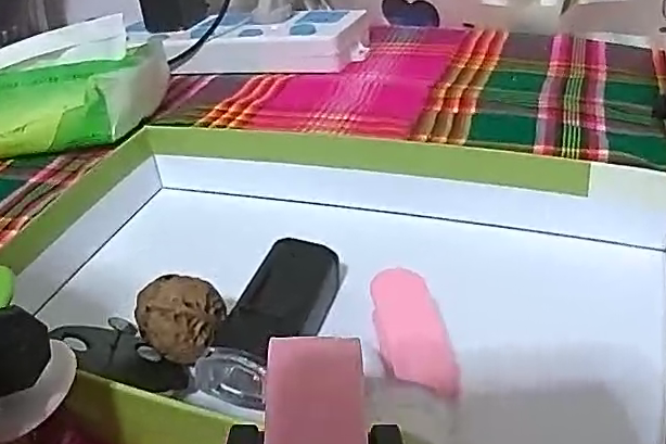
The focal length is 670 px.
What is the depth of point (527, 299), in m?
0.23
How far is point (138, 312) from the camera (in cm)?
21.3
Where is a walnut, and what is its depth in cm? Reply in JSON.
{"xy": [180, 312], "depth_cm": 20.8}
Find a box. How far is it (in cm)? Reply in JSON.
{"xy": [560, 273], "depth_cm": 23.9}
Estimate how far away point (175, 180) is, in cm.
32.2
